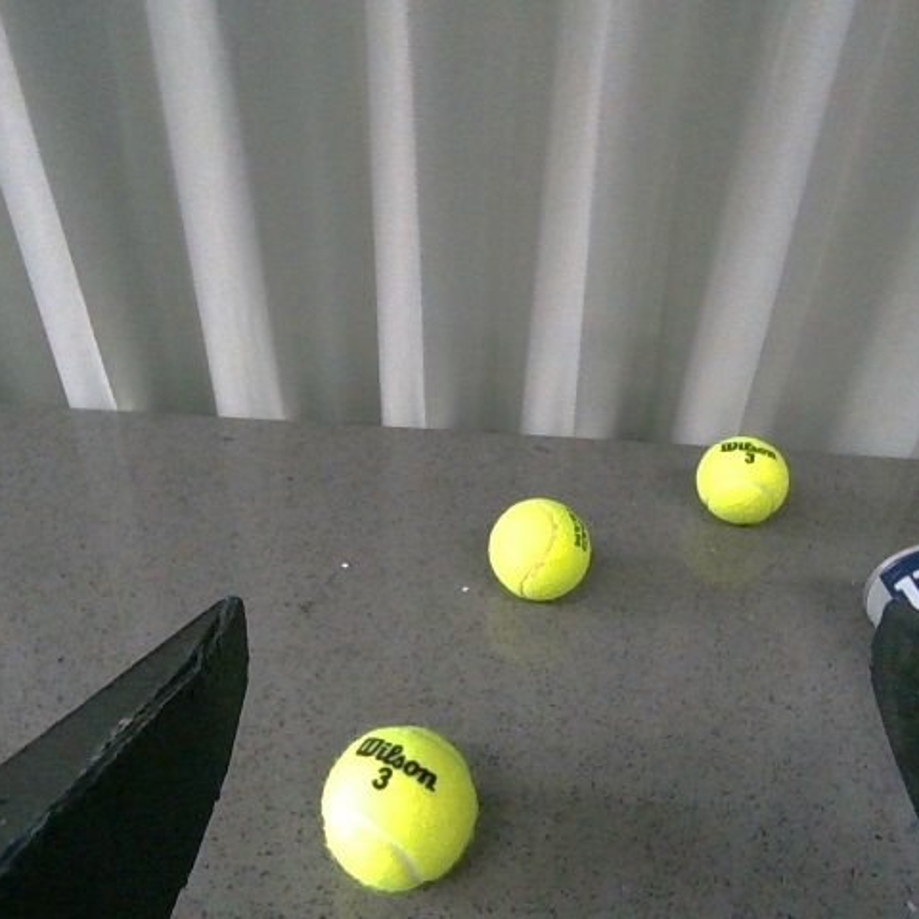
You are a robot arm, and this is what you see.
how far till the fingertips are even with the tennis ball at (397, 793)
12.7 centimetres

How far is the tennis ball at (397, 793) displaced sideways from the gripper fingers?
4.4 centimetres left

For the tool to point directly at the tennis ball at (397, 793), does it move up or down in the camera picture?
down

